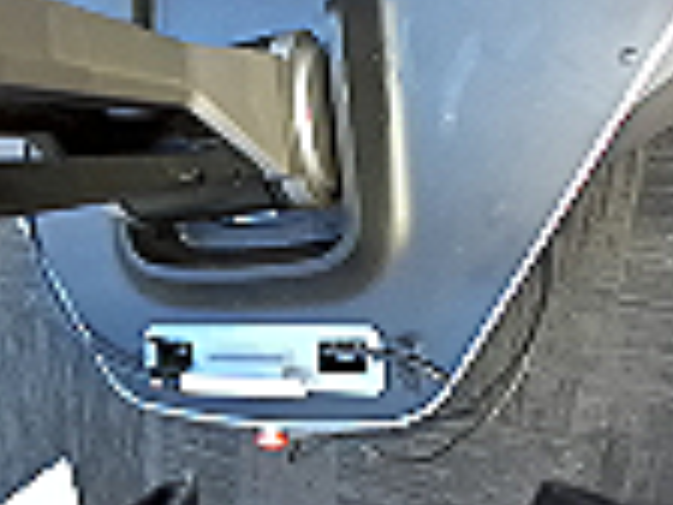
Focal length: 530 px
- proximity winner the surface at (123,273) vs the surface at (345,237): the surface at (345,237)
- the surface at (459,93) ↔ the surface at (507,243) distance: 11 centimetres
- the surface at (507,243) depth estimate: 40 centimetres
- depth reading for the surface at (555,405): 68 centimetres
- the surface at (555,405) distance from the surface at (627,285): 17 centimetres
- front-most of the surface at (627,285), the surface at (459,93): the surface at (459,93)
- the surface at (297,363) depth (from camera): 43 centimetres
